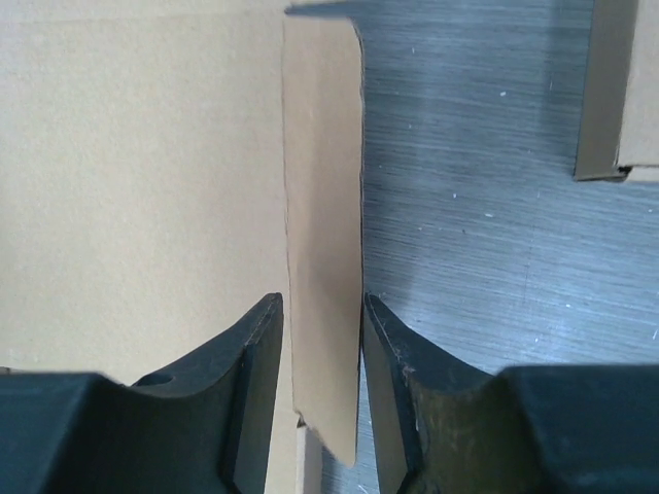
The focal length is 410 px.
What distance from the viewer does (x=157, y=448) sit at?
0.158 ft

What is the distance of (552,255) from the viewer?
0.217 m

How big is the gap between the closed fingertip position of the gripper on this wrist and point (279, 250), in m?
0.089

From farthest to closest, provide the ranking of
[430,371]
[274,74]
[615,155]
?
1. [274,74]
2. [615,155]
3. [430,371]

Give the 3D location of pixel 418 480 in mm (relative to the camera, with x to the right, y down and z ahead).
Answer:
(16, 38, 67)

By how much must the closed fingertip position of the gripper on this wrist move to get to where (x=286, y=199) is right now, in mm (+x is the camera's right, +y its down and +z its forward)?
(-18, -47, 74)

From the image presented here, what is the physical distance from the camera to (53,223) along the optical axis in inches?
10.35

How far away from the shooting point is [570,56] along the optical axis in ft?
0.659

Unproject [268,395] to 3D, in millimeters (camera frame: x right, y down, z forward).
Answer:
(-15, 40, 111)

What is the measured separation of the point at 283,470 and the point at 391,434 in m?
0.214

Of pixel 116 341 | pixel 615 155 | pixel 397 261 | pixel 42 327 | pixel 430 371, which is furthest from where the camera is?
pixel 42 327

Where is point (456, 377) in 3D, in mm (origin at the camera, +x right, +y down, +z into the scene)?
(24, 23, 74)

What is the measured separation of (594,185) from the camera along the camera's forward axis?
0.206m

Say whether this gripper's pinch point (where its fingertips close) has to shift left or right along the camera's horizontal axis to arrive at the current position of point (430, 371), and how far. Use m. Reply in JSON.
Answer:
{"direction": "right", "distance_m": 0.023}

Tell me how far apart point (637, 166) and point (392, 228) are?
4.69 inches

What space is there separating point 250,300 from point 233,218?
0.049m

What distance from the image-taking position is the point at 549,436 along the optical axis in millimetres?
31

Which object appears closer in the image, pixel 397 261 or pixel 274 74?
pixel 274 74

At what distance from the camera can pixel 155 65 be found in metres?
0.223

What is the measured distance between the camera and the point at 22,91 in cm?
25.0

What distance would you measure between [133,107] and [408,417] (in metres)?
0.235

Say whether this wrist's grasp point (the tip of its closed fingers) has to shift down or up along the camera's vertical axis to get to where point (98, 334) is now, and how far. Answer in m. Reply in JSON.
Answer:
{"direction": "down", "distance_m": 0.039}

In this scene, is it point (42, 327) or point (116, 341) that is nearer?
point (116, 341)

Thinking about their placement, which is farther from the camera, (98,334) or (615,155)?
(98,334)

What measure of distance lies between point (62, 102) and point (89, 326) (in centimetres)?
14.5

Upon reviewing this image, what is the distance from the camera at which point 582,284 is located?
0.707 feet

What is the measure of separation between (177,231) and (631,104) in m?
0.224
